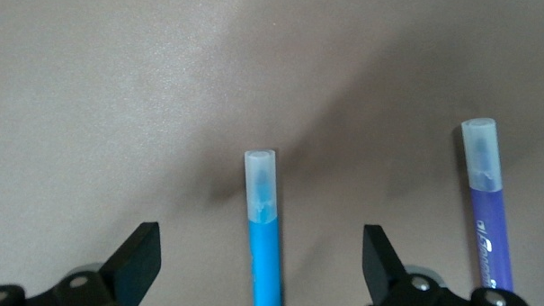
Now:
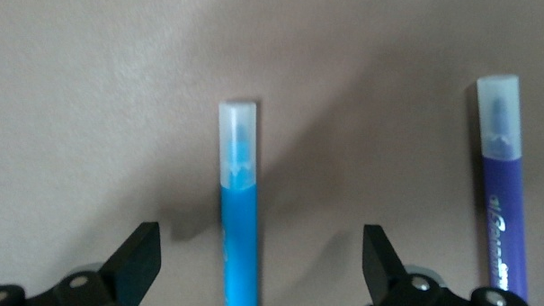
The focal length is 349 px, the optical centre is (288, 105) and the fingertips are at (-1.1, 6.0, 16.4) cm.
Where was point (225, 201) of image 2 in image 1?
[253, 231]
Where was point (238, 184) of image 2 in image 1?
[263, 218]
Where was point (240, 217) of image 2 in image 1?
[265, 245]
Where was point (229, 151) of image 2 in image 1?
[254, 193]
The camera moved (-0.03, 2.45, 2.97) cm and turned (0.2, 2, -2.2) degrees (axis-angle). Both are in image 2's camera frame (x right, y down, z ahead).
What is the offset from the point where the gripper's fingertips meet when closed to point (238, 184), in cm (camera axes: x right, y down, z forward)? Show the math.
In image 1: (263, 218)
Lens distortion: small
Corrected for the turn = (263, 218) rotated by (-0.2, -2, 2.2) degrees = (246, 218)
Parallax in y = 218 - 184 = 34 px
Pixels from centre = 218 - 105 = 113 px
Depth = (focal length × move down - pixels from centre × move ahead) / parallax = (349 × 2.45 - 113 × 2.97) / 34 = (855.05 - 335.61) / 34 = 519.44 / 34 = 15.3 cm
Right of the camera = (x - centre x) × depth / focal length = (238 - 288) × 15.3 / 349 = -2.2 cm
Down from the camera = (y - centre y) × depth / focal length = (184 - 105) × 15.3 / 349 = 3.5 cm
Offset = (right, down, depth) - fingertips = (-2.2, 3.5, 15.3) - (-1.1, 6.0, 16.4) = (-1.1, -2.5, -1.1) cm
If I closed now, would that point be between the fingertips? no
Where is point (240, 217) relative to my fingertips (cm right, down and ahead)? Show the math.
In image 1: (265, 245)
Lens distortion: small
Corrected for the turn = (265, 245) rotated by (-0.2, -2, 2.2) degrees = (247, 246)
Parallax in y = 246 - 217 = 29 px
Pixels from centre = 246 - 105 = 141 px
Depth = (focal length × move down - pixels from centre × move ahead) / parallax = (349 × 2.45 - 141 × 2.97) / 29 = (855.05 - 418.77) / 29 = 436.28 / 29 = 15.0 cm
Right of the camera = (x - centre x) × depth / focal length = (240 - 288) × 15.0 / 349 = -2.1 cm
Down from the camera = (y - centre y) × depth / focal length = (217 - 105) × 15.0 / 349 = 4.8 cm
Offset = (right, down, depth) - fingertips = (-2.1, 4.8, 15.0) - (-1.1, 6.0, 16.4) = (-1.0, -1.2, -1.4) cm
If I closed now, would that point be between the fingertips? maybe
